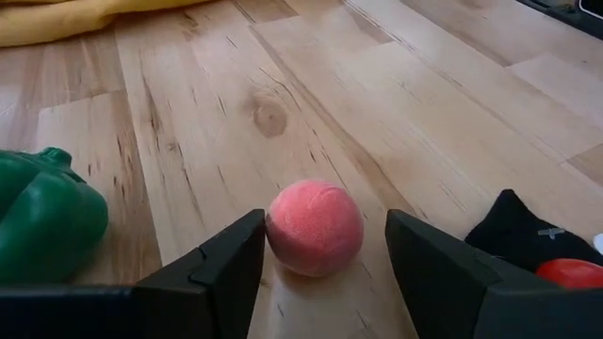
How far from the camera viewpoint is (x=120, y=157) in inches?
5.55

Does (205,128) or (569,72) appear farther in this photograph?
(569,72)

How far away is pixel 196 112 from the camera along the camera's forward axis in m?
0.162

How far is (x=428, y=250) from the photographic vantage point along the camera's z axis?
7.8cm

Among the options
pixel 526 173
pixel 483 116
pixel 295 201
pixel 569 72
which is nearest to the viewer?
pixel 295 201

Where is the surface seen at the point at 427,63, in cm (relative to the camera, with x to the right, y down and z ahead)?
(8.0, -7.0, 19.5)

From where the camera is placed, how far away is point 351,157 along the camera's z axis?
144 millimetres

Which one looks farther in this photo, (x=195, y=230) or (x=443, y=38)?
(x=443, y=38)

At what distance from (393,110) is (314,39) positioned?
86 millimetres

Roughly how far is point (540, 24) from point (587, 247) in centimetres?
20.2

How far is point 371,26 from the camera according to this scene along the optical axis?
224mm

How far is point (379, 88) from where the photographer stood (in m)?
0.177

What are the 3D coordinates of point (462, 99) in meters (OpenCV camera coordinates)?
(0.090, -0.042, 0.173)

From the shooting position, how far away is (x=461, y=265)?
0.066 metres

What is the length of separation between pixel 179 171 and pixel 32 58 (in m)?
0.145

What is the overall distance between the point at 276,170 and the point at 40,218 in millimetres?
83

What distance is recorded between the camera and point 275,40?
20.9 cm

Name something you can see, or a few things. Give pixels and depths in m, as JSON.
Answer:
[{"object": "red ball", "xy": [570, 274], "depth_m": 0.090}, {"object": "green pepper", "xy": [42, 226], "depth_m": 0.085}]
